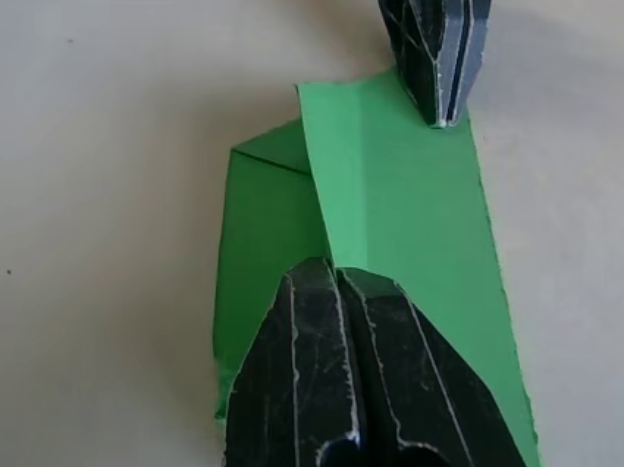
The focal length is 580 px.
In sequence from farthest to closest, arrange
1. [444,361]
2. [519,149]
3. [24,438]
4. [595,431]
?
[519,149], [595,431], [24,438], [444,361]

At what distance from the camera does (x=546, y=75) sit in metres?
0.191

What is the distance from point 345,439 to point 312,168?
7.9 cm

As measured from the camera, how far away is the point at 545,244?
15.3 cm

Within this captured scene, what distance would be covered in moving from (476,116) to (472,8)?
0.114 feet

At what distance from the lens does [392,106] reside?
6.09 inches

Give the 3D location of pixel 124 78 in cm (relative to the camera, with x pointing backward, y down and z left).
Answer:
(-14.5, -4.0, 4.8)

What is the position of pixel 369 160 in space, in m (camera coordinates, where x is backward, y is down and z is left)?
(-0.141, -0.018, -0.014)

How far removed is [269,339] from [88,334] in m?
0.056

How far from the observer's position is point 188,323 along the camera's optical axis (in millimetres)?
118

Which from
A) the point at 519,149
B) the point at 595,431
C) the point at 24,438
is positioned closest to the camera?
the point at 24,438

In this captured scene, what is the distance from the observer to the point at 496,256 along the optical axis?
5.71 inches

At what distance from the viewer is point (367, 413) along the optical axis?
0.064 m

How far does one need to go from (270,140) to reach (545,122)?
0.092 metres

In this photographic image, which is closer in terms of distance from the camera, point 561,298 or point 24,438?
point 24,438

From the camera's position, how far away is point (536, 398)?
128 mm

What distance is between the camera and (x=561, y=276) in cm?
15.0

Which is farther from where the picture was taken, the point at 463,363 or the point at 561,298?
the point at 561,298

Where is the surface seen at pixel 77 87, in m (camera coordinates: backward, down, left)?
(-0.139, -0.036, 0.058)

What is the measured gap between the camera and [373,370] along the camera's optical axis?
66 mm

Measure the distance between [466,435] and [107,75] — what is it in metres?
0.124

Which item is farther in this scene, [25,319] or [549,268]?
[549,268]

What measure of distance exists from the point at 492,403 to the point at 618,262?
11.6cm
